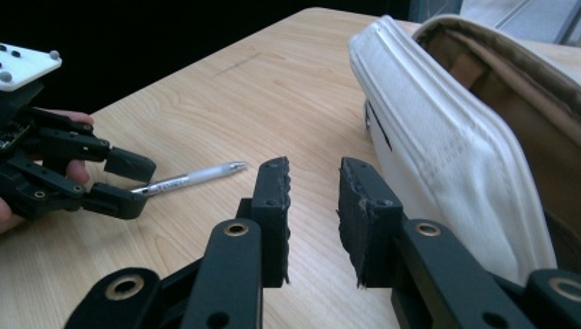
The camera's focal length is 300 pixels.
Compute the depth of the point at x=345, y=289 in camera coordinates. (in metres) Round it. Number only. 0.19
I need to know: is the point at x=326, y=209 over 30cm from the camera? No.
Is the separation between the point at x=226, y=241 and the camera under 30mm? No.
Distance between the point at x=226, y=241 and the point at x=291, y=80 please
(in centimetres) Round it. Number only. 35
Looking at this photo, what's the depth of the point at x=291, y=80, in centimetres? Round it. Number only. 39
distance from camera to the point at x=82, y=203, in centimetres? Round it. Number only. 21
